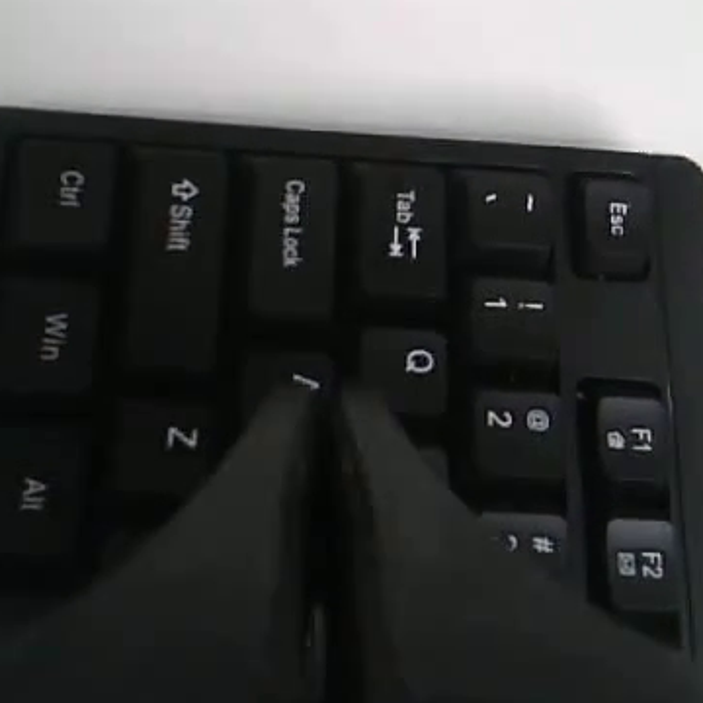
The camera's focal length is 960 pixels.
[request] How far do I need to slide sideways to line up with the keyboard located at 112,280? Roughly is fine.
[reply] 3 centimeters left
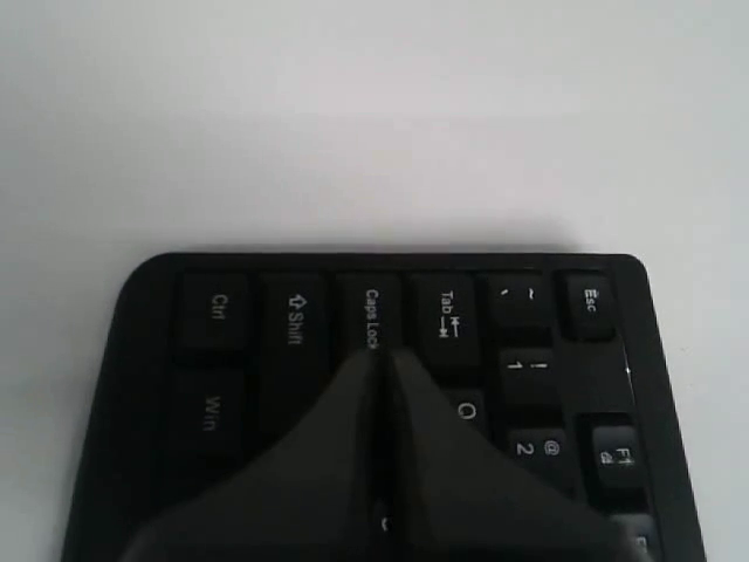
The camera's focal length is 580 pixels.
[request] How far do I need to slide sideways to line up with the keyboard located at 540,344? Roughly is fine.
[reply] 4 centimeters right
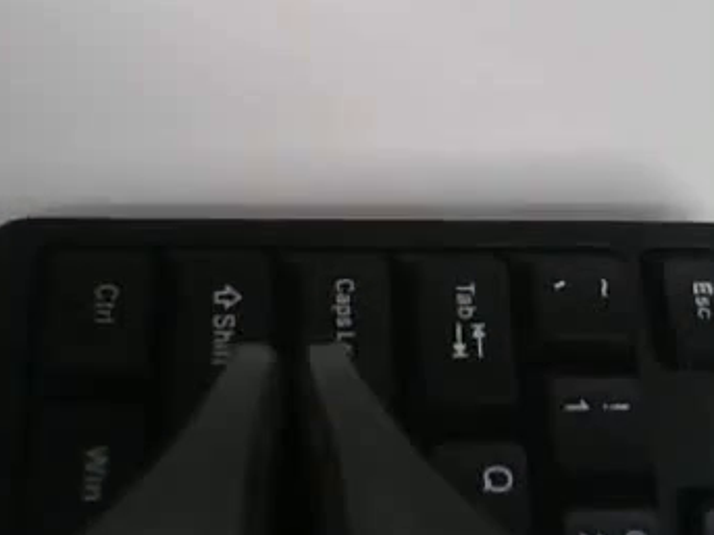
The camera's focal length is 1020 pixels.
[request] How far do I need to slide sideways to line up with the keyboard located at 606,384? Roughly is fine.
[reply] 5 centimeters right
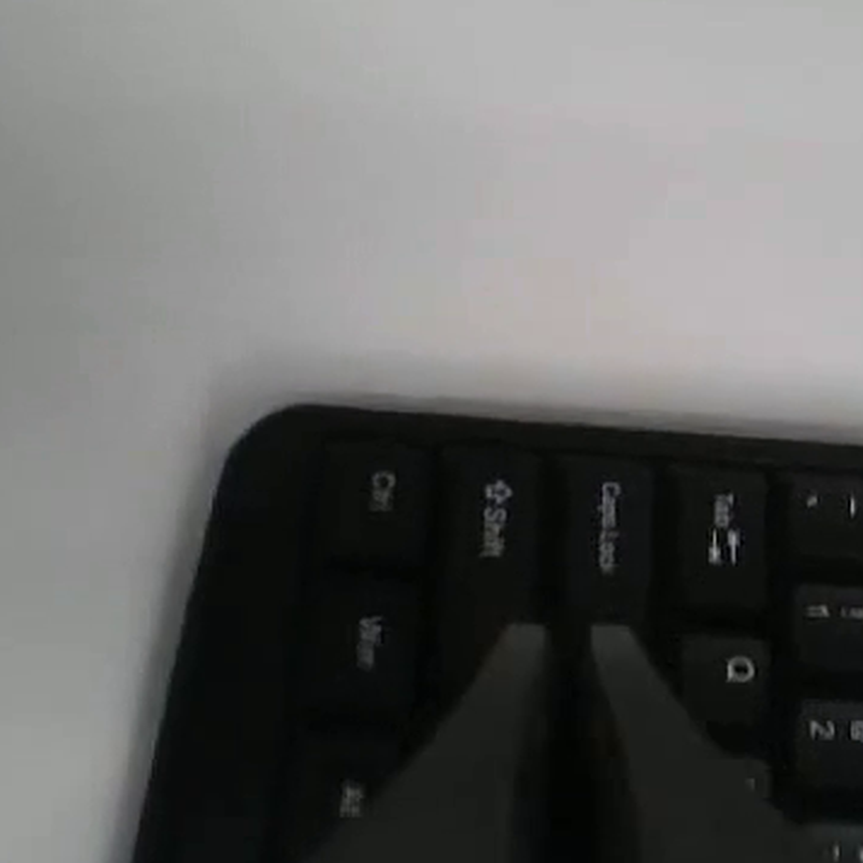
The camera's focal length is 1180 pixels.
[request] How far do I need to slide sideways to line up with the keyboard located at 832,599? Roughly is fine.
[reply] 5 centimeters right
